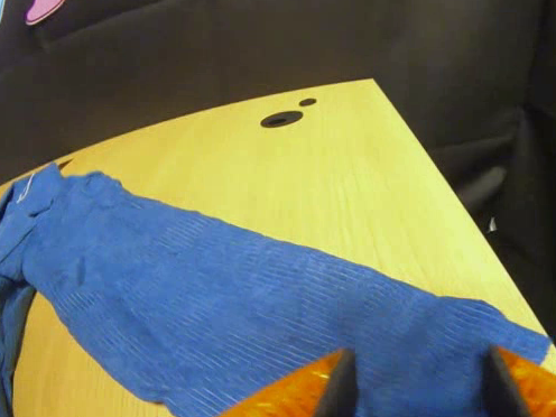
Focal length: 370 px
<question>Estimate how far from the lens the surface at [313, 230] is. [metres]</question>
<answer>Maybe 0.226 metres.</answer>
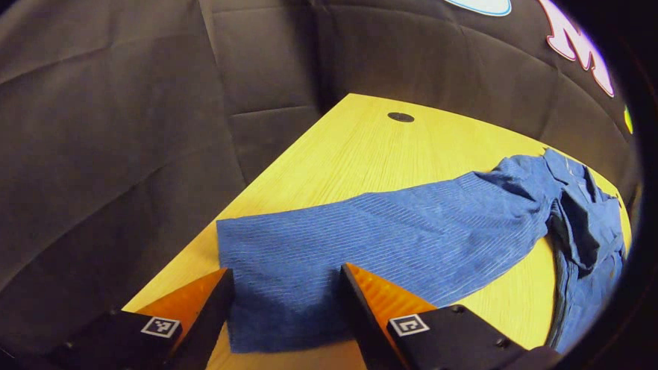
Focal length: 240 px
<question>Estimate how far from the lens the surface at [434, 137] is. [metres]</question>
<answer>Maybe 0.415 metres.</answer>
